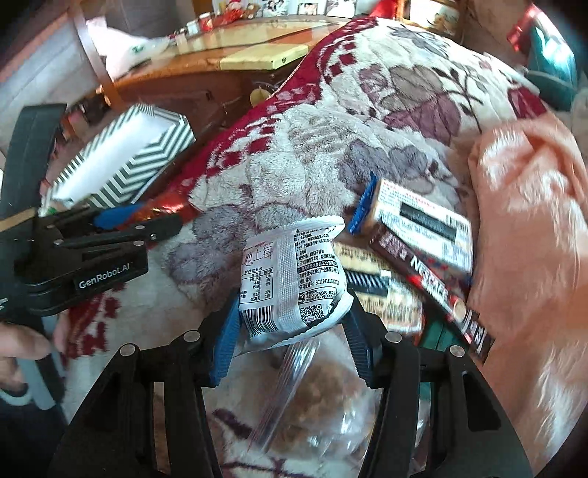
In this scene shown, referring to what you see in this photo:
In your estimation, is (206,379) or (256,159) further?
(256,159)

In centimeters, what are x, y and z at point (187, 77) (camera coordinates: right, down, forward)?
(-31.4, -49.7, 50.3)

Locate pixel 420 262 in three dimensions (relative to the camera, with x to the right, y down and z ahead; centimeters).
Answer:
(9.1, 1.5, 14.0)

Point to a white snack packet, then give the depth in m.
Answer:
(294, 279), 0.102 m

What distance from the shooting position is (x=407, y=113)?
0.871ft

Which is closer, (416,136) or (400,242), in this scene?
(400,242)

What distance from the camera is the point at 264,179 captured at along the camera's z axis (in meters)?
0.21

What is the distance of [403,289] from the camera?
0.457 ft

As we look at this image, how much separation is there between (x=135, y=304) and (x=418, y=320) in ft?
0.75

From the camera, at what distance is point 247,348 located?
0.348 feet

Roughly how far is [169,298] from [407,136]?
33.1cm

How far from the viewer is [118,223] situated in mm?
159

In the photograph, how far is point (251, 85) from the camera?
0.47 m

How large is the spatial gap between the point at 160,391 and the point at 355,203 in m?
0.23

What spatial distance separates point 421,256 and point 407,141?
156 millimetres

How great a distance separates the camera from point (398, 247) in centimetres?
14.4

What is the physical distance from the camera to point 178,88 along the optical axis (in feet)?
1.88

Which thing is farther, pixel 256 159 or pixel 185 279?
pixel 256 159
